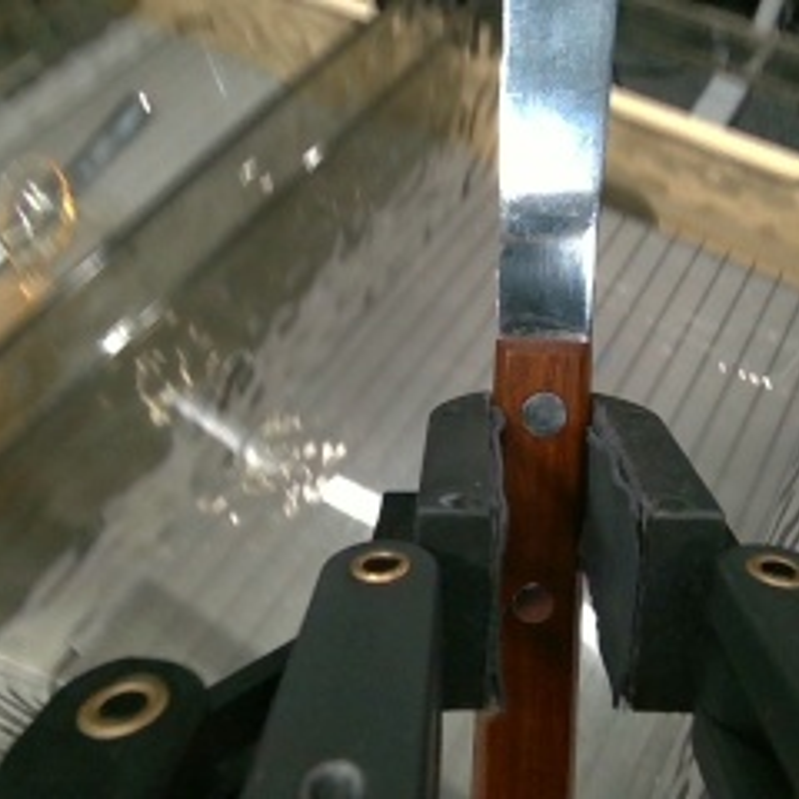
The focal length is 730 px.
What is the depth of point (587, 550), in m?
0.090
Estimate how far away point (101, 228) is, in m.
0.275
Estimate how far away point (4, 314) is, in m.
0.253
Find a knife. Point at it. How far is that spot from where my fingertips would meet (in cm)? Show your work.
Where the fingertips would meet: pixel (522, 442), depth ≈ 11.2 cm
Knife: pixel (557, 64), depth ≈ 8.6 cm
Ahead = object depth - fingertip depth = 8.6 - 11.2 = -2.6 cm
Right of the fingertips ≈ 0.2 cm
Down from the fingertips ≈ -4.6 cm
Total distance = √(ahead² + right² + down²) = √((-2.6)² + 0.2² + (-4.6)²) = 5.3 cm
